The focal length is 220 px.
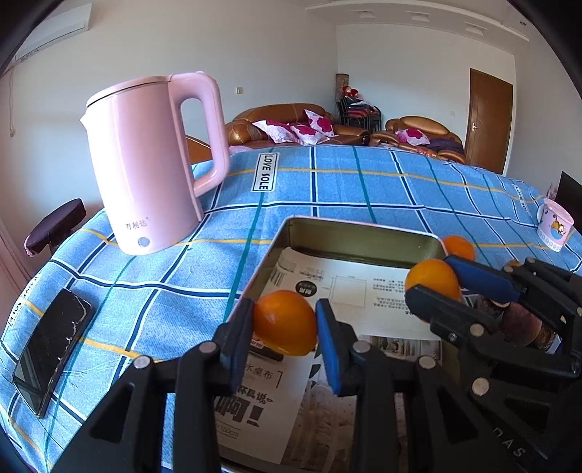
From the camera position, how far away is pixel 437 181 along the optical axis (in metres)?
0.324

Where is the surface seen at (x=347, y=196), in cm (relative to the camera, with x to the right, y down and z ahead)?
(9.2, -7.6, 30.9)

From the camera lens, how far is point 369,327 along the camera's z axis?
158 millimetres

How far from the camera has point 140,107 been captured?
0.540ft

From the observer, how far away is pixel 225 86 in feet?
6.461

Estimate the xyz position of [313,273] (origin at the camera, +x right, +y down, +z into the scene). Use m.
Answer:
(0.027, 0.023, 0.208)

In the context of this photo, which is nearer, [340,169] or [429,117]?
[340,169]

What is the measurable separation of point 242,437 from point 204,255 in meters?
0.185

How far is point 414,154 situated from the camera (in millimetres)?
361

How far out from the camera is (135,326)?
154 mm

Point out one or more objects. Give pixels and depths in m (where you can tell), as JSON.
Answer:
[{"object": "pink kettle", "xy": [149, 163], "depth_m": 0.205}, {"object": "black phone", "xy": [51, 345]}, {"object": "paper-lined metal tin", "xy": [349, 233], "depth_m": 0.201}, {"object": "patterned mug", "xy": [555, 229]}]

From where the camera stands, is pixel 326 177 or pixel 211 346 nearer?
pixel 211 346

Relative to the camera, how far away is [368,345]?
3.03 inches

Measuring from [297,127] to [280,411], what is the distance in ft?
8.694

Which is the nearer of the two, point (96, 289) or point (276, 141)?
point (96, 289)

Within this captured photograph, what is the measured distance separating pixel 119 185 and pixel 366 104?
404.8 cm

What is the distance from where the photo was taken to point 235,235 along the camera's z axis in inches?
10.42

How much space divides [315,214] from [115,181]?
25.6 cm
